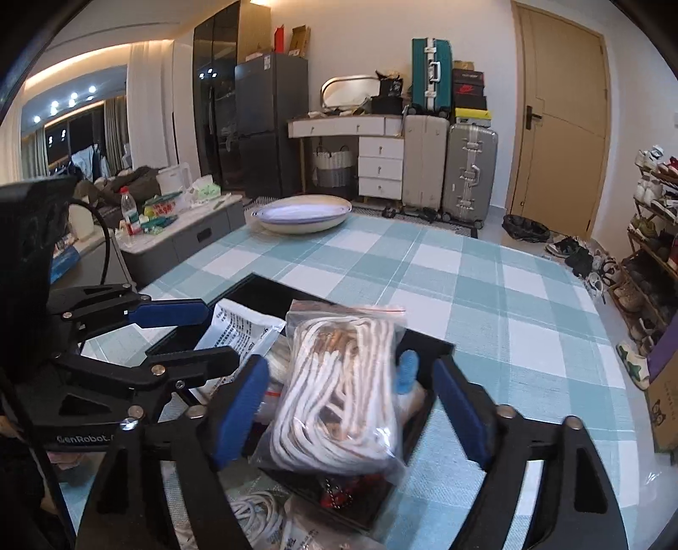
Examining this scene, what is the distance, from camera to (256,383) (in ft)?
0.306

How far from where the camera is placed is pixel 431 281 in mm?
341

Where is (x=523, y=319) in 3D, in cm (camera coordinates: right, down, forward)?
(21.5, 3.3, 27.4)

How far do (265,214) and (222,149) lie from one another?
2602mm

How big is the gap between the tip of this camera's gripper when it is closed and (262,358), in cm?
4.7

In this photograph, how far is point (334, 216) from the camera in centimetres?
43.9

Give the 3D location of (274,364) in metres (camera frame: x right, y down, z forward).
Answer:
(-0.047, 0.043, 0.149)

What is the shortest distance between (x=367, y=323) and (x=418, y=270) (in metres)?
0.241

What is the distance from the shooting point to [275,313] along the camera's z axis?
0.722ft

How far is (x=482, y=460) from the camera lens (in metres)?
0.057

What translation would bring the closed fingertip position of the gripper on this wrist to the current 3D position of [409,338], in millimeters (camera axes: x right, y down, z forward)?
(36, -7, 34)

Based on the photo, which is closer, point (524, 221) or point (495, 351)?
point (495, 351)

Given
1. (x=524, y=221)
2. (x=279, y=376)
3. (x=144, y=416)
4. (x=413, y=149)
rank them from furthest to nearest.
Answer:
(x=413, y=149), (x=524, y=221), (x=279, y=376), (x=144, y=416)

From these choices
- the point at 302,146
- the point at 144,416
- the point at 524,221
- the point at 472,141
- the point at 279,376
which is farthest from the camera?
the point at 302,146

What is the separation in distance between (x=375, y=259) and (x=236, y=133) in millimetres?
2593

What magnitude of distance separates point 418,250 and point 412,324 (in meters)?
0.182

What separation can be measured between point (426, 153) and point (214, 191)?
1.367 m

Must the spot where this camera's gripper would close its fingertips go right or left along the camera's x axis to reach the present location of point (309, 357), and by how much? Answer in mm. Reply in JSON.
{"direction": "left", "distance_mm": 22}

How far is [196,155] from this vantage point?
2419 millimetres

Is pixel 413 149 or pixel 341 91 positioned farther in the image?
pixel 341 91

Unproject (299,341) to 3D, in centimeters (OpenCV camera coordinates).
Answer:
(-2.7, 2.5, 13.2)

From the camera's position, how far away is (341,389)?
0.107m

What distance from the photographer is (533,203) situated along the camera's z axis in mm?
1773

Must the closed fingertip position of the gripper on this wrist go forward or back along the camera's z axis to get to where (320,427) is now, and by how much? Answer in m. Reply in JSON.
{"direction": "back", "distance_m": 0.036}

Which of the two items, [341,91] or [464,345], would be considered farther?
[341,91]

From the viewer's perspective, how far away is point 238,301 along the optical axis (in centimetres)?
20.5

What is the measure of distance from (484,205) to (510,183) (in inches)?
22.62
